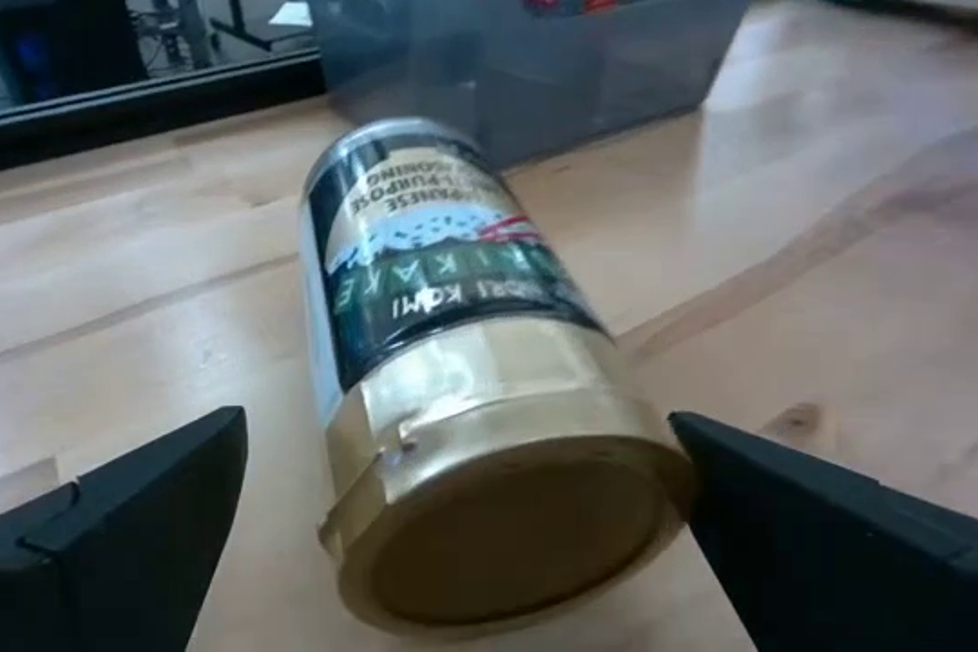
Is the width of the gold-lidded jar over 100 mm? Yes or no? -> no
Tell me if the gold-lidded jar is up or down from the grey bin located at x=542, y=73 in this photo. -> down
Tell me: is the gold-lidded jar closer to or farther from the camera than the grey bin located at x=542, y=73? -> closer
